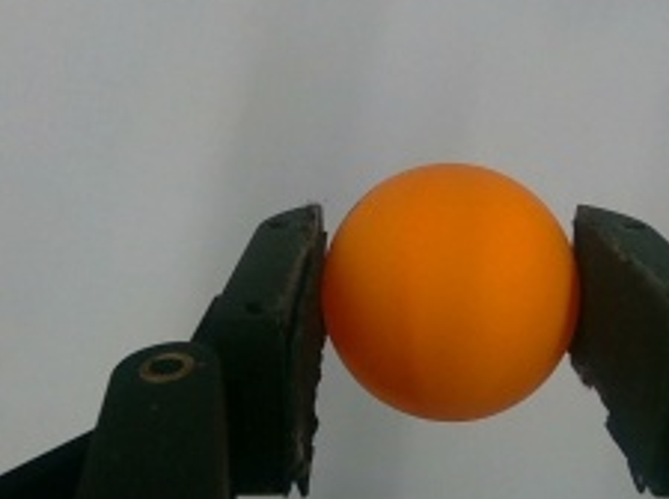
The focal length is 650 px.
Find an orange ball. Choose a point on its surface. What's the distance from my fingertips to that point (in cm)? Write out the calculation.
Where the fingertips would meet: pixel (447, 259), depth ≈ 11.4 cm
Orange ball: pixel (450, 265), depth ≈ 7.9 cm
Ahead = object depth − fingertip depth = 7.9 − 11.4 = -3.5 cm
Right of the fingertips ≈ -0.3 cm
Down from the fingertips ≈ -0.2 cm
Total distance = √(ahead² + right² + down²) = √((-3.5)² + (-0.3)² + (-0.2)²) = 3.5 cm
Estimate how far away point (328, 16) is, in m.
0.316
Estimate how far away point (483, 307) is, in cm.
7.8
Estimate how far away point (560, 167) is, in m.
0.277
